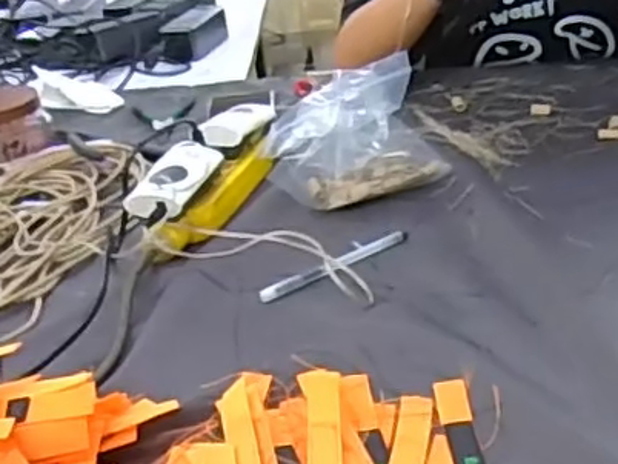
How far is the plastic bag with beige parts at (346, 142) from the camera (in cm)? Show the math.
Edges: (273, 181), (423, 137)
Real size ≈ 14.5 cm
Size in the image = √((423 - 273)² + (181 - 137)²) = 156 px
Focal length ≈ 870 px
Depth = focal length × real size / size in the image = 870 × 14.5 / 156 = 80.9 cm
